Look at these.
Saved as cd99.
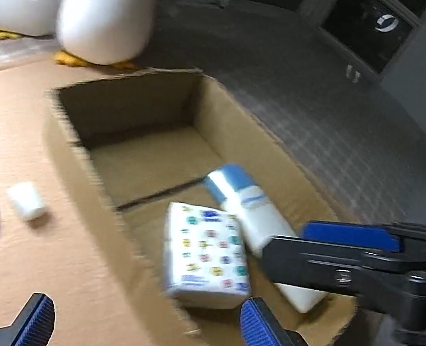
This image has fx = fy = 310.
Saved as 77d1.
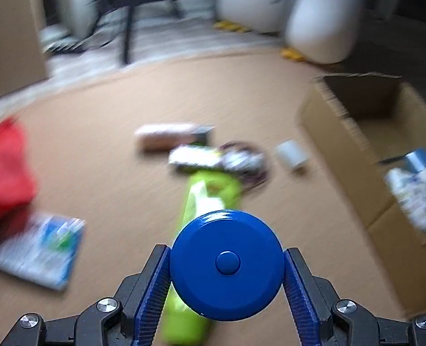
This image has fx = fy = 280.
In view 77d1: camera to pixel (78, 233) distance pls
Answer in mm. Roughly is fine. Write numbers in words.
Two hundred seven millimetres.

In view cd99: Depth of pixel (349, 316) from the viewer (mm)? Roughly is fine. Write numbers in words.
One hundred eighty-nine millimetres.

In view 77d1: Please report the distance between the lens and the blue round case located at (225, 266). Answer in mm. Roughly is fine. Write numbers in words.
Ninety-eight millimetres.

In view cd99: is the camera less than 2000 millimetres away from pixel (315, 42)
Yes.

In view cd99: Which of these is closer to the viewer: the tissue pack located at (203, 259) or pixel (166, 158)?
The tissue pack located at (203, 259).

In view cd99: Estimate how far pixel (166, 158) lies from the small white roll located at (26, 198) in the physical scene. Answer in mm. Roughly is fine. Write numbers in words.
One hundred thirty-five millimetres.

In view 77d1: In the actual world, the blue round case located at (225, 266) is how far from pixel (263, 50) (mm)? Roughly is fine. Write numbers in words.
Three hundred ninety-nine millimetres.

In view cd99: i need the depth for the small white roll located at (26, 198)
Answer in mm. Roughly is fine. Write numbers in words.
One hundred ninety-six millimetres.

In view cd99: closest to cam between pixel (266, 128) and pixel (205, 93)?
Pixel (205, 93).

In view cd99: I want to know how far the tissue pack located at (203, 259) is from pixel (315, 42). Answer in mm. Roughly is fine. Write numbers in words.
One thousand one hundred ten millimetres.

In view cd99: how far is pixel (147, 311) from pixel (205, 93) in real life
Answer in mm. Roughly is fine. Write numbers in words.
Two hundred twenty-six millimetres.

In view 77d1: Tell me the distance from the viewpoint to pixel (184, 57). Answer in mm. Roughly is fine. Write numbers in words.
Three hundred eighty millimetres.

